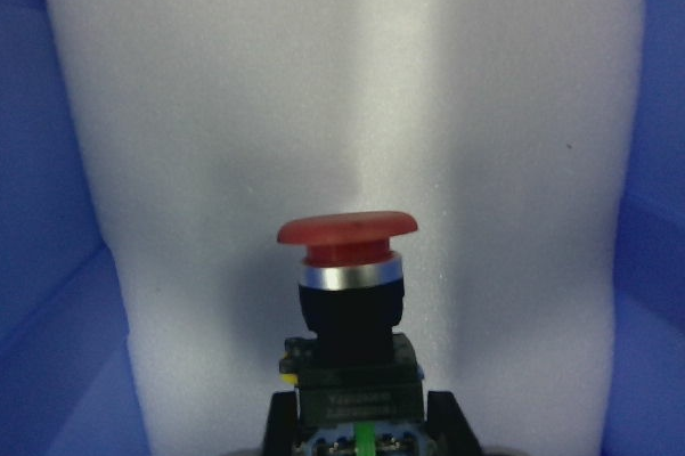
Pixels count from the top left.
Question for the scene: gripper goes 1.2 in ahead in its facing direction — is the white foam at (250, 95) still beyond it?
A) Yes
B) No

B

Give the two-axis move, ignoring depth, that centers the gripper on the white foam at (250, 95).
A) right: 1 in and down: 4 in
B) left: 1 in and down: 4 in
C) left: 1 in and up: 4 in
D) right: 1 in and up: 4 in

C

Q: Based on the wrist camera image, which vertical direction must the end effector shift to point directly at the red button at (351, 237)?
A) down
B) up

B

What depth would a depth sensor at the camera report for the red button at (351, 237)?
A) 20 in
B) 6 in
C) 3 in
D) 11 in

B

